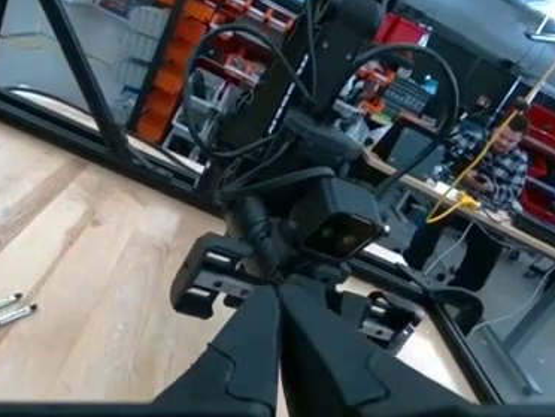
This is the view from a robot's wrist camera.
point x=524, y=351 depth from viewpoint = 3.17 m
est. distance point x=226, y=335 to point x=140, y=229 = 0.49 m
depth reading for point x=422, y=169 = 2.34 m
